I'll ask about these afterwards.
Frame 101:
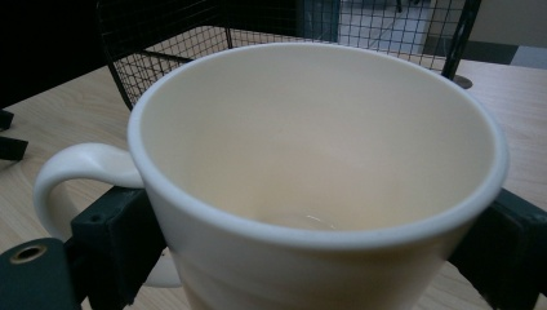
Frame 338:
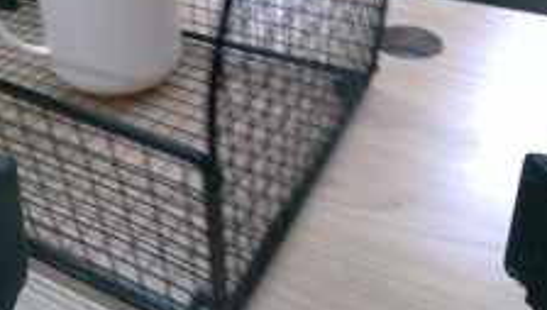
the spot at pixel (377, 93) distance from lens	33.8 centimetres
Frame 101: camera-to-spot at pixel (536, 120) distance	29.6 centimetres
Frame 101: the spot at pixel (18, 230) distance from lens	24.1 centimetres
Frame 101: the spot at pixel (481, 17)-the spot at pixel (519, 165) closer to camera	The spot at pixel (519, 165)
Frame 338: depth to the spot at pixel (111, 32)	28.2 centimetres
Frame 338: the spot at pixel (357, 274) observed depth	23.5 centimetres
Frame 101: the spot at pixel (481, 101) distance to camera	33.1 centimetres
